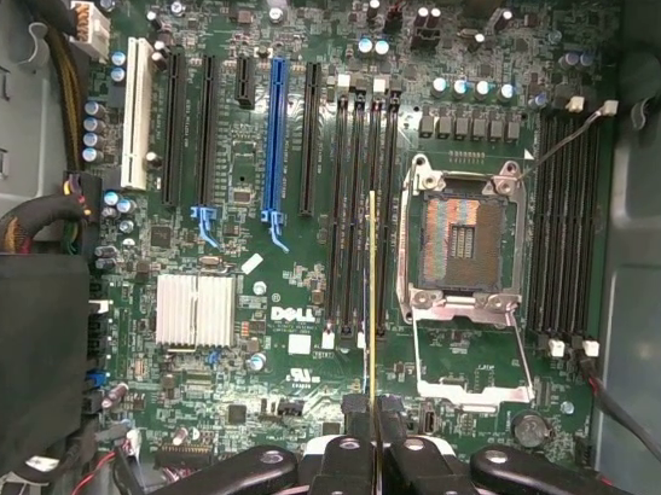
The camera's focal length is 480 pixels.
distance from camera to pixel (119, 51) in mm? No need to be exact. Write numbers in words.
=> Two hundred ninety-three millimetres.
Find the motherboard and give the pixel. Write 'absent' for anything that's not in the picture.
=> (267, 319)
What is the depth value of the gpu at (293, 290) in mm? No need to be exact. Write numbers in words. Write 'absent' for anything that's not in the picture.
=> absent
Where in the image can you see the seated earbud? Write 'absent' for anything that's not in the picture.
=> absent
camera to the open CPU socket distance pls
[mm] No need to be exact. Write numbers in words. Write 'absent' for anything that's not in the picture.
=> Two hundred eighty-eight millimetres.
